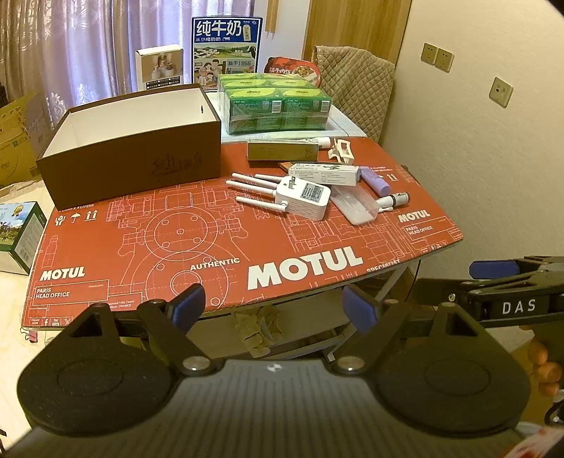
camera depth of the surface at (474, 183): 805 mm
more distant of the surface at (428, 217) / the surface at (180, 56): The surface at (180, 56)
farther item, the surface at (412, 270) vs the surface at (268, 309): The surface at (412, 270)
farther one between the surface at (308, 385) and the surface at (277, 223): The surface at (277, 223)
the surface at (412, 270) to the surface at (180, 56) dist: 1371 mm
